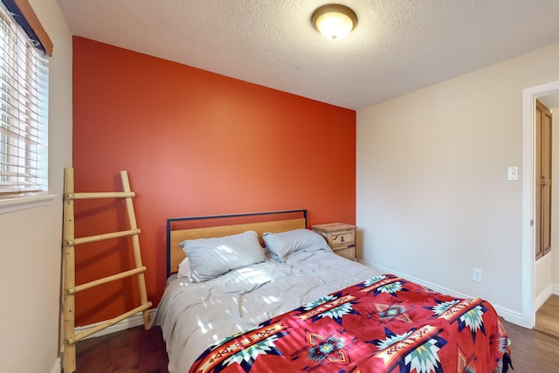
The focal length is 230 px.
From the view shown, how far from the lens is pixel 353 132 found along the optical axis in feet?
12.0

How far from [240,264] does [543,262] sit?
3.27 meters

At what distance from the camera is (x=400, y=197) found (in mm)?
3072

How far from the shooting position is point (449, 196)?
260 cm

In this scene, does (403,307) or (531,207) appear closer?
(403,307)

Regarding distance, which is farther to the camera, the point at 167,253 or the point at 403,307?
the point at 167,253

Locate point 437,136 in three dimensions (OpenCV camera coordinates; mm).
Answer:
(1810, -572, 2697)

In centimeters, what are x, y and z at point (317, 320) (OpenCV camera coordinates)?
(21, 73, 128)

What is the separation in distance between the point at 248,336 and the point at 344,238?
2121 mm

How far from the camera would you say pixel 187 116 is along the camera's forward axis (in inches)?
91.3

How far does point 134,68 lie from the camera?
2.09 metres

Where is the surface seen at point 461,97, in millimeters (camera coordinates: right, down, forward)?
(1926, -942, 2484)

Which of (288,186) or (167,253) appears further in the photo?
(288,186)

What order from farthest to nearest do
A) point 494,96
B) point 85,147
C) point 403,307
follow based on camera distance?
point 494,96, point 85,147, point 403,307

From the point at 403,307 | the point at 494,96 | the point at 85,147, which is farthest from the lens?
the point at 494,96

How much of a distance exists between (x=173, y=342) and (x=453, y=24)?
9.27 ft

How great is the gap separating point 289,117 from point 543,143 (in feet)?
9.17

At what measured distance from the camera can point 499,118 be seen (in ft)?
7.34

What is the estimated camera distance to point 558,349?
1.79m

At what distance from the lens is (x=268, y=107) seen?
283cm

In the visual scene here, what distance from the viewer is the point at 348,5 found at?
1.53 m

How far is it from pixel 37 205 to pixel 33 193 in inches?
3.6

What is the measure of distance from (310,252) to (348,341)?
134 centimetres
